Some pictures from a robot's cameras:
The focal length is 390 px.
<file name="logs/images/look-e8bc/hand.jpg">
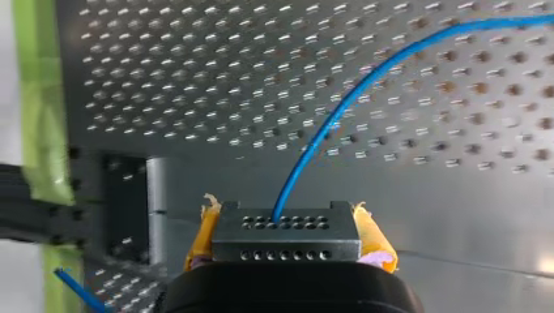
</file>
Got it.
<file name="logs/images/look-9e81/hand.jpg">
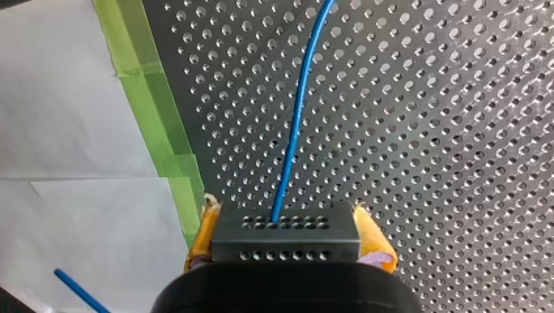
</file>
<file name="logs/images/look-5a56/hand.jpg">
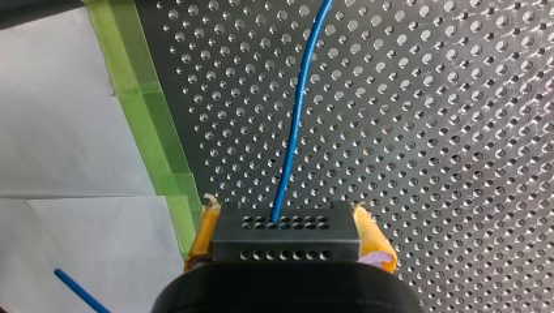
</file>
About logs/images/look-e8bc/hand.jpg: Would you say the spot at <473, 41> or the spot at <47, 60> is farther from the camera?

spot at <47, 60>

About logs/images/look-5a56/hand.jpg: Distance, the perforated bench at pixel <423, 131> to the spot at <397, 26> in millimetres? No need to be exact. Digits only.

101

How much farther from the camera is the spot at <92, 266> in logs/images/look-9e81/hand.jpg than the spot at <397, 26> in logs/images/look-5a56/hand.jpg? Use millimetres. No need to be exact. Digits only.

222

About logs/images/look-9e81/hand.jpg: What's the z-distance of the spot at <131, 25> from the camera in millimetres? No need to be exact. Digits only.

383

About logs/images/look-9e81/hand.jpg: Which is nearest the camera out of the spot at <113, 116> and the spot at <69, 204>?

spot at <113, 116>

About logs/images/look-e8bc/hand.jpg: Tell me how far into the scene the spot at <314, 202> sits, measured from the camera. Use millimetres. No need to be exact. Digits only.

301

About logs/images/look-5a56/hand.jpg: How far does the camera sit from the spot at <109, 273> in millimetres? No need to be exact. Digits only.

537

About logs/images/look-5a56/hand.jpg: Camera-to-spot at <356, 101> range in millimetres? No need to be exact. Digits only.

374

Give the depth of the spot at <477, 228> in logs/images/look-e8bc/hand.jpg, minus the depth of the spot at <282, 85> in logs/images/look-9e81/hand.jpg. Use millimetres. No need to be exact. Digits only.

-121

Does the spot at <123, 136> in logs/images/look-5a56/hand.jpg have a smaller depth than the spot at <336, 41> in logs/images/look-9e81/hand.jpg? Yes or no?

No

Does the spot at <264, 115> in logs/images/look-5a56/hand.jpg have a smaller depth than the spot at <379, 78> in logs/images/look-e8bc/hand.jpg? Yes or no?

No

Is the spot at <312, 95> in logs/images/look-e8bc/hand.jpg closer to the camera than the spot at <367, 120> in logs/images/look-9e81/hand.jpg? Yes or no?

Yes

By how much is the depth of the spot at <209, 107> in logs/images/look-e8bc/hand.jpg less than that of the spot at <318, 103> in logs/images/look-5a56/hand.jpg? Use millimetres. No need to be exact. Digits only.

67

